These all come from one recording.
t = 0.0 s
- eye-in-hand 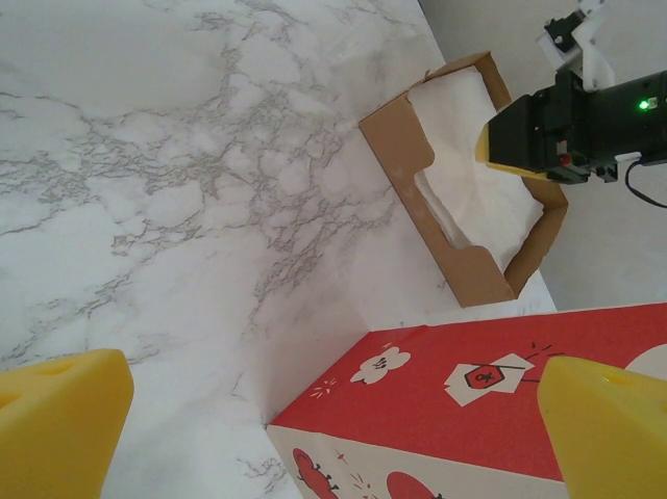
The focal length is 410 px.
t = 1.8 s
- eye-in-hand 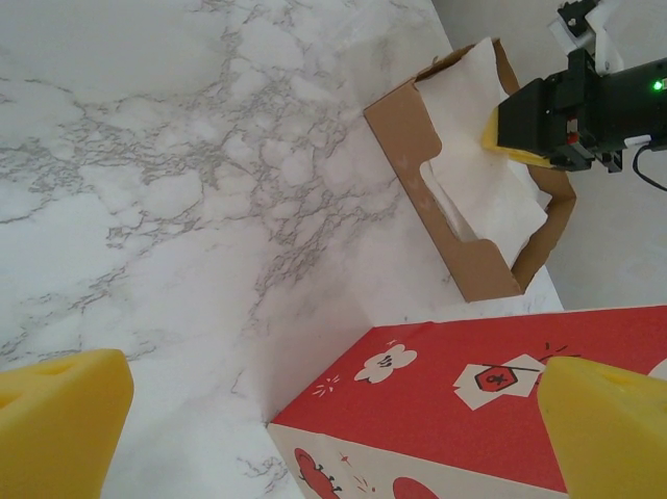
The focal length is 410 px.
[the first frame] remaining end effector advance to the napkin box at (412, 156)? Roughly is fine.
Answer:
0.27 metres
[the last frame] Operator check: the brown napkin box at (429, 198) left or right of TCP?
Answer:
right
